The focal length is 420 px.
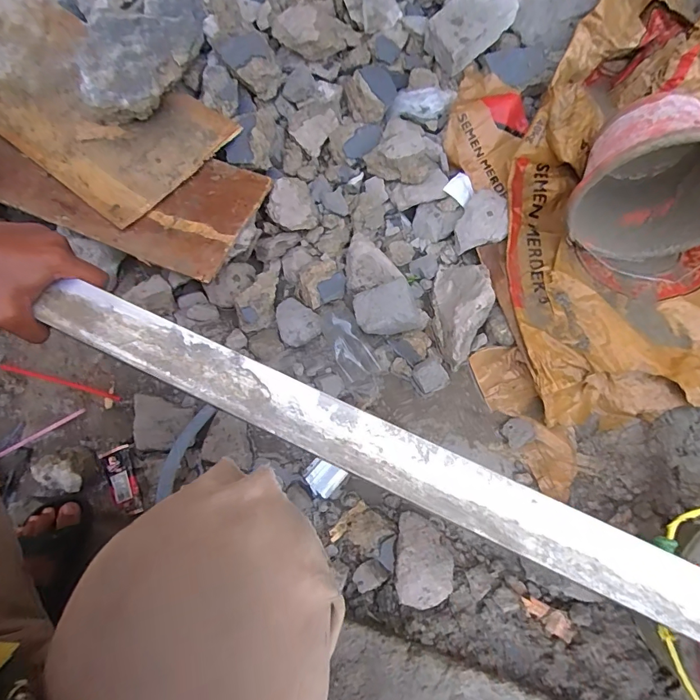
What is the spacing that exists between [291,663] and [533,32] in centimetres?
109.1

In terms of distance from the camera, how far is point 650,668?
549 mm

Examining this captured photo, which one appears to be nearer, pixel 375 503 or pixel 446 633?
pixel 446 633

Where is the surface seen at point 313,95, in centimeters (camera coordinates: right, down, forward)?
(-7.6, -53.4, 88.3)

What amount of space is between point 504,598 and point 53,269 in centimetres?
66.9

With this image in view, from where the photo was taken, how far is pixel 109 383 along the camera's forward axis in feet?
2.466

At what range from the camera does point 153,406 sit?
0.696 metres

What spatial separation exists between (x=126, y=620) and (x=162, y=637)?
0.062 ft

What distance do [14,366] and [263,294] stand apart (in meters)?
0.496

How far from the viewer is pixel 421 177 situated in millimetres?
791

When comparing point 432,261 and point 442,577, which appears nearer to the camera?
point 442,577

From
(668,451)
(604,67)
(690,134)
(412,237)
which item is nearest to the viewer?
(690,134)

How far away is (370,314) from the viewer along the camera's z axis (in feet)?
2.333

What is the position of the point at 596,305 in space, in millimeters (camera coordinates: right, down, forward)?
(405, -73, 694)

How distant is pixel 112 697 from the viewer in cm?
19.1

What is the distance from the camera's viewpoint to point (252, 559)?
21.8 cm

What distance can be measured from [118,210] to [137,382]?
30.5 centimetres

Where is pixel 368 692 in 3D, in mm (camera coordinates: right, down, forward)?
(23, 419, 516)

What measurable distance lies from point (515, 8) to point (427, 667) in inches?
44.64

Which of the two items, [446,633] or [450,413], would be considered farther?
[450,413]

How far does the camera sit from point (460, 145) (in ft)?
2.705

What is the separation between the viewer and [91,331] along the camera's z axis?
383 millimetres

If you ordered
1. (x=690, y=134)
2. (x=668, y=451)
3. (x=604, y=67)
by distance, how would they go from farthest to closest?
1. (x=604, y=67)
2. (x=668, y=451)
3. (x=690, y=134)
